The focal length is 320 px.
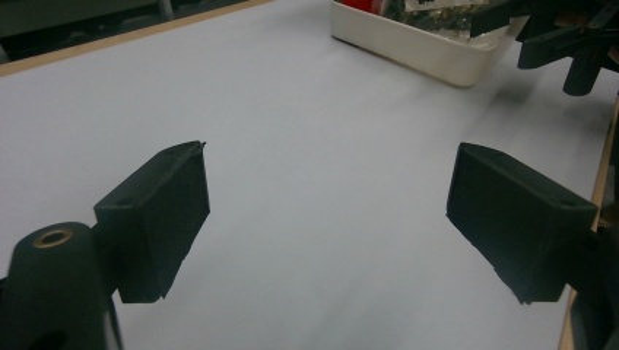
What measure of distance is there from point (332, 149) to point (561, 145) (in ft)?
0.757

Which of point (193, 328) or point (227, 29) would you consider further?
point (227, 29)

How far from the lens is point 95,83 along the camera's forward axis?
12.94 inches

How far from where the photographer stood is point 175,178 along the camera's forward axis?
8.0 cm

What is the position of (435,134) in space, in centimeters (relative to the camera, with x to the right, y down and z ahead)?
(12.2, -3.9, 30.4)

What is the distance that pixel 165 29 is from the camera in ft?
1.534

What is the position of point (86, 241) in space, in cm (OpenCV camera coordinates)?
(-4.4, 1.3, 6.3)

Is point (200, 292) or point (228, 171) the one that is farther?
point (228, 171)

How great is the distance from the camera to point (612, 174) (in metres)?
0.285

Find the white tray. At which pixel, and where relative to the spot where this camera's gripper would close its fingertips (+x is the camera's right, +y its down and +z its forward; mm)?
[431, 56], offset (138, -134, 260)

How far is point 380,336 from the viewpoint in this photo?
0.172 m

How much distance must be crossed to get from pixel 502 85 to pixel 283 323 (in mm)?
385

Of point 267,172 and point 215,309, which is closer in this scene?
point 215,309

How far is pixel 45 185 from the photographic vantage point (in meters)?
0.228

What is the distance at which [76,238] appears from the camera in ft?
0.209

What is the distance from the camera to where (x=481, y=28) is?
30.0cm

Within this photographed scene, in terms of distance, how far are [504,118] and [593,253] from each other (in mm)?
318

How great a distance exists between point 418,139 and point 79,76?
0.357m
